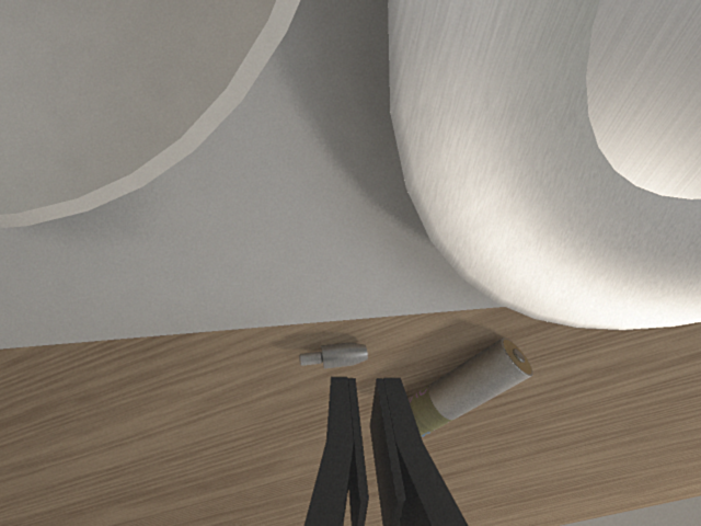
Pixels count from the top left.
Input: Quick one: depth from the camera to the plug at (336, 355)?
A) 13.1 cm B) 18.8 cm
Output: B
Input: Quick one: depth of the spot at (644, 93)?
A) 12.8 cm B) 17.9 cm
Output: A
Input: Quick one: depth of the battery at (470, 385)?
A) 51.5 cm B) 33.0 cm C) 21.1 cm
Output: C
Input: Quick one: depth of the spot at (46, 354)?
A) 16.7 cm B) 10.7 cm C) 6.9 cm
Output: A
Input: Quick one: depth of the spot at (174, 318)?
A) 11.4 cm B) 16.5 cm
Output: B
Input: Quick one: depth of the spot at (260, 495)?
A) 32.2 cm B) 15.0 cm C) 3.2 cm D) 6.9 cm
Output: A
